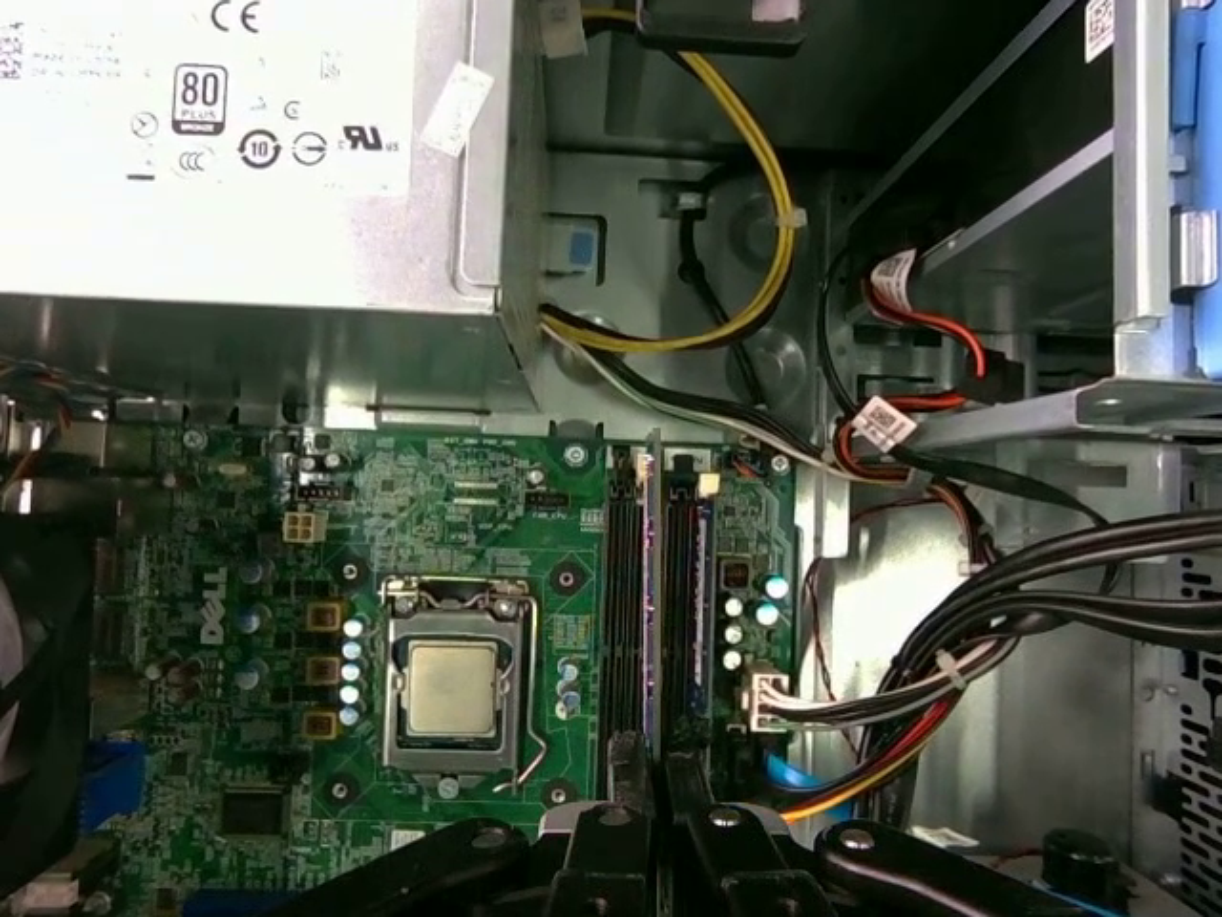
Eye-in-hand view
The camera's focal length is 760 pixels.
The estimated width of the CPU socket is 46mm.
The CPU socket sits 258mm from the camera.
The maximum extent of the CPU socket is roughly 67mm.
